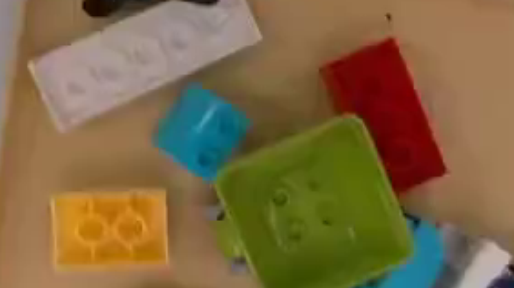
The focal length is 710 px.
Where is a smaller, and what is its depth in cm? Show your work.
Position in the image: (203, 128)
Opposite edges: (178, 163), (223, 101)
Size in pixels = sqrt((223 - 178)**2 + (163 - 101)**2) = 77 px
True size ~ 3.1 cm
Depth = focal length * true size / size in pixels = 710 * 3.1 / 77 = 28.6 cm
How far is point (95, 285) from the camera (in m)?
0.319
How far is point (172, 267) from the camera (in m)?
0.321
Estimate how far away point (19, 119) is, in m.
0.310
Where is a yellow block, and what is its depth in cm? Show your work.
Position in the image: (104, 230)
Opposite edges: (54, 231), (167, 227)
Size in pixels = sqrt((167 - 54)**2 + (231 - 227)**2) = 113 px
True size ~ 4.7 cm
Depth = focal length * true size / size in pixels = 710 * 4.7 / 113 = 29.5 cm
